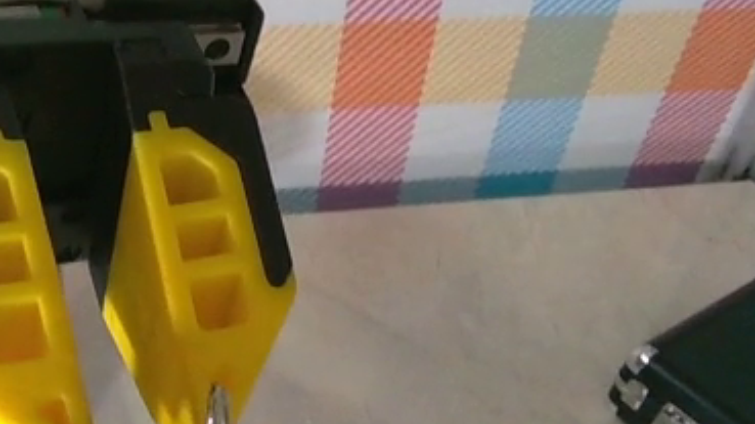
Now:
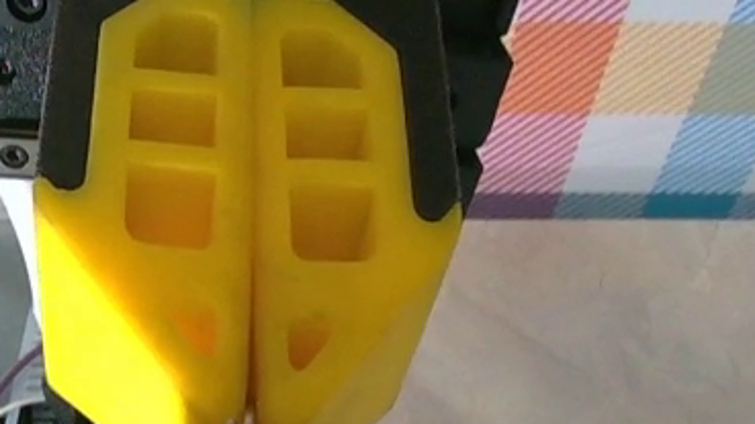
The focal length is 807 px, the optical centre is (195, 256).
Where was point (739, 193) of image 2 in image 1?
[557, 170]
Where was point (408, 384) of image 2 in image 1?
[265, 374]
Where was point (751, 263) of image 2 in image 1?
[568, 233]
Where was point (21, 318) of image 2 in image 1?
out of view
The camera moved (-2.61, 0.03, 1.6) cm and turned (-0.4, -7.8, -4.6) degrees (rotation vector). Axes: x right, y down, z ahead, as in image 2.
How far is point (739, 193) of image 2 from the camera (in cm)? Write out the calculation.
Same point in image 1: (557, 170)
Lens distortion: too large to triangulate
Depth ≈ 77.5 cm
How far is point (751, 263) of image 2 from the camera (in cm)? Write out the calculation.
Same point in image 1: (568, 233)
Lens distortion: too large to triangulate
Depth ≈ 67.4 cm
